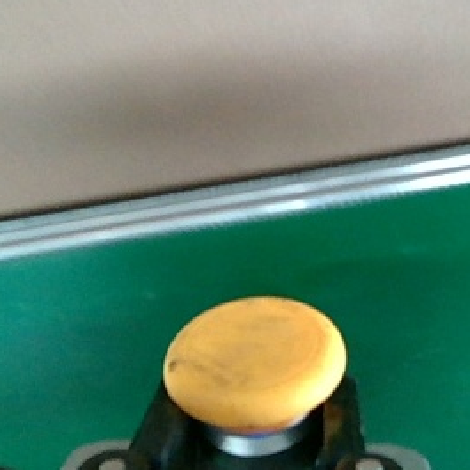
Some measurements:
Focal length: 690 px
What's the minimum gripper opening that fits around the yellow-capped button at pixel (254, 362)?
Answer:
From the image, the width of the yellow-capped button at pixel (254, 362) is estimated at 3.7 centimeters.
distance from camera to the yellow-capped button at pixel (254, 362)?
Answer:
The distance between the lens and the yellow-capped button at pixel (254, 362) is 14.0 centimeters.
